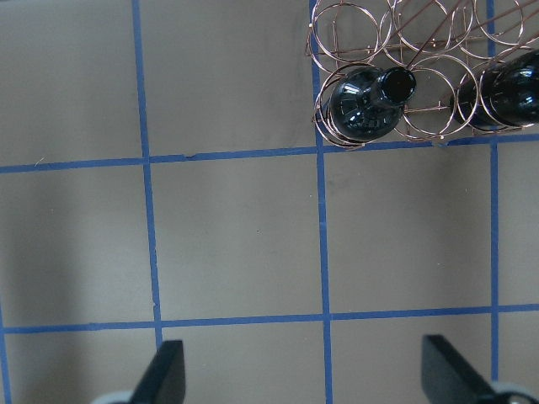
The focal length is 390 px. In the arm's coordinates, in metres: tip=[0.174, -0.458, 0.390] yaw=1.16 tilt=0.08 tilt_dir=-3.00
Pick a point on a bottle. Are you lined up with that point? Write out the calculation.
Bottle: at (365, 105)
Spot straight below the gripper: (292, 235)
Gap right in the image ~ 0.066 m
Gap up in the image ~ 0.139 m
Image right, in the arm's axes = (cos(yaw), sin(yaw)) = (cos(1.16), sin(1.16)) = (0.399, 0.917)
Image up, in the arm's axes = (-sin(yaw), cos(yaw)) = (-0.917, 0.399)
Move = gap right * image right + gap up * image up = 0.066 * (0.399, 0.917) + 0.139 * (-0.917, 0.399) = (-0.101, 0.116) m
Target = tip + move = (0.174, -0.458) + (-0.101, 0.116) = (0.073, -0.342) m
Length of the move = sqrt((-0.101)**2 + 0.116**2) = 0.154 m
Lined up (within 0.02 m)? 0.154 >= 0.02, so no
